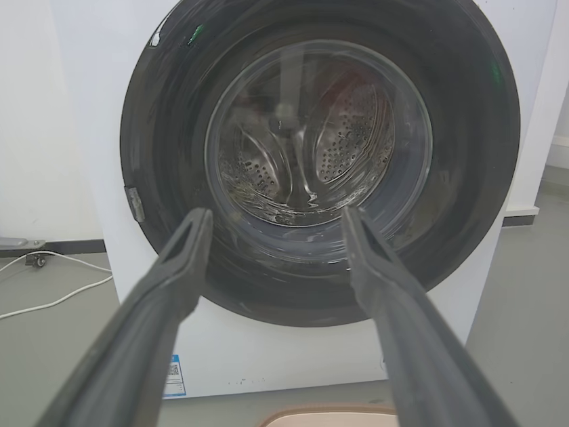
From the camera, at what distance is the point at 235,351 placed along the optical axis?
59.5cm

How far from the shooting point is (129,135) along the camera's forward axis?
388mm

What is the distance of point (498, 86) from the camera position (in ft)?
1.219

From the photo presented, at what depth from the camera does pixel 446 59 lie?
0.367 m

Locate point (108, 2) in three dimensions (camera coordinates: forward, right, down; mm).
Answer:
(348, -195, -233)

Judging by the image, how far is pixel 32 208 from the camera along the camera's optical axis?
1.064 meters

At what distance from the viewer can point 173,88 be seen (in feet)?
1.219

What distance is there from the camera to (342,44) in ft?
1.240

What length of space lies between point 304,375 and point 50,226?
0.976 meters

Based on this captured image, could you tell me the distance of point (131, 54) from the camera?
375 millimetres

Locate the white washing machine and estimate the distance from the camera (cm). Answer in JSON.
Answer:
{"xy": [97, 63], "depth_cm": 37.4}

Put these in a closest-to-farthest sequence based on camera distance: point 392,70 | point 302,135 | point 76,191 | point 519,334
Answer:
point 392,70 → point 302,135 → point 519,334 → point 76,191

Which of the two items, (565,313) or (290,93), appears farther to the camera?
(565,313)

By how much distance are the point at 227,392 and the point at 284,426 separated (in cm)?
18.5

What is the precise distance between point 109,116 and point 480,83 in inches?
17.51

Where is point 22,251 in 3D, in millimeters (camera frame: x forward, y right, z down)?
(1112, -890, 128)

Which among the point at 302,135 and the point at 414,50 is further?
the point at 302,135

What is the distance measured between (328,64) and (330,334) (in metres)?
0.442
